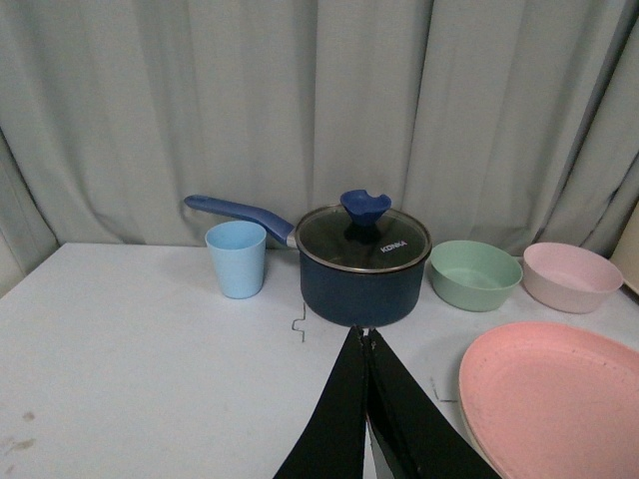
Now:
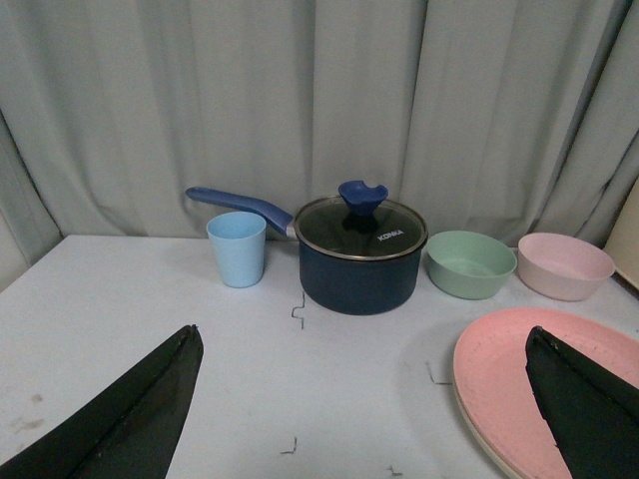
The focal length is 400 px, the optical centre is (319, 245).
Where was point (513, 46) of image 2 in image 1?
[520, 53]
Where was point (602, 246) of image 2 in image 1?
[609, 256]
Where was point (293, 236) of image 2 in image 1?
[293, 245]
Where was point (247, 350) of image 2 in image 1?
[246, 365]
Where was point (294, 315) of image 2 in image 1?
[294, 328]
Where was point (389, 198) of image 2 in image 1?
[392, 207]
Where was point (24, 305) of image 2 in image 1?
[18, 317]
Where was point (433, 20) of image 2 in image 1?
[438, 26]
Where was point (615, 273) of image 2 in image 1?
[623, 286]
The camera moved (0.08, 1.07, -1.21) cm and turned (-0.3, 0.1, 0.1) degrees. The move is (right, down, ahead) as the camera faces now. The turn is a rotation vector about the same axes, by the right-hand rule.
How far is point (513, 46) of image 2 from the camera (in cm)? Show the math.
In image 1: (520, 53)
Lens distortion: small
Corrected for the turn = (520, 53) rotated by (0.3, -0.1, -0.1) degrees = (519, 50)
Shift in x = 519 - 513 = 6 px, too small to triangulate
Estimated depth ≈ 47.4 cm
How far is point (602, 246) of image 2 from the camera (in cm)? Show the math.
In image 1: (609, 256)
Lens distortion: small
Corrected for the turn = (609, 256) rotated by (0.3, -0.1, -0.1) degrees = (608, 253)
Shift in y = 253 - 246 = 7 px, too small to triangulate
Estimated depth ≈ 63.9 cm
